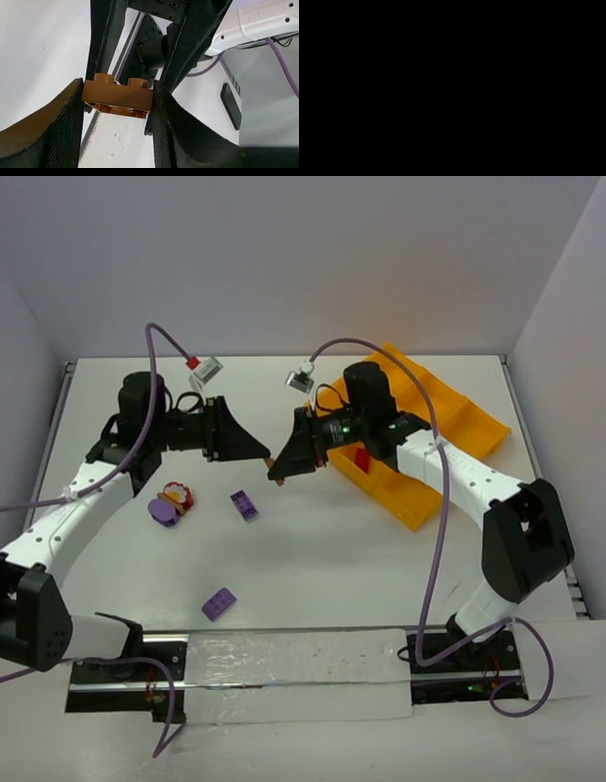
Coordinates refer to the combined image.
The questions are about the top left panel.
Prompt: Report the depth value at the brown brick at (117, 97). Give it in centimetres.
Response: 13.7 cm

